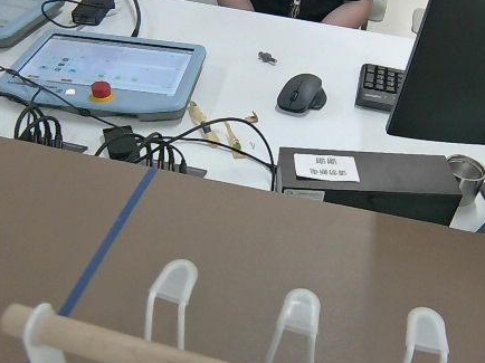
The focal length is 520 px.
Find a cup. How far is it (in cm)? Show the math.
Position in the image: (468, 171)
Edges: (464, 155), (475, 197)
Size in pixels = √((475 − 464)² + (197 − 155)²) = 43 px
Real size ≈ 6.2 cm
Depth = focal length × real size ÷ size in pixels = 520 × 6.2 ÷ 43 = 75.0 cm
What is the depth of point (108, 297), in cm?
44.0
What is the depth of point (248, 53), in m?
1.010
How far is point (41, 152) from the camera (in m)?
0.573
